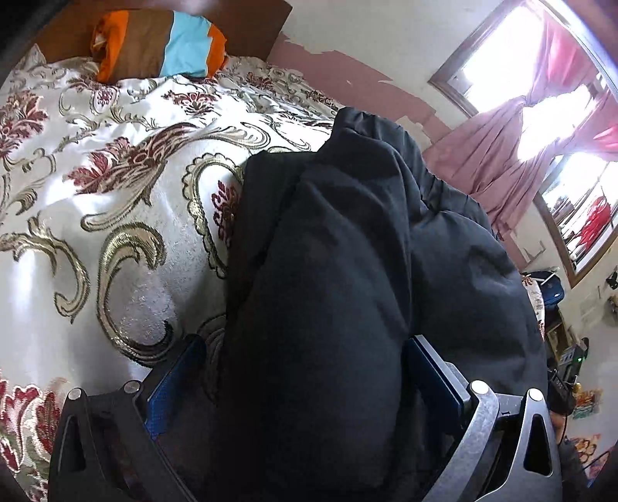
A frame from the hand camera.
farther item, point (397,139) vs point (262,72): Point (262,72).
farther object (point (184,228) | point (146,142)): Point (146,142).
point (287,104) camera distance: 74.4 centimeters.
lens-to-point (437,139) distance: 96.6 centimeters.
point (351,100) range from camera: 102.6 centimeters.
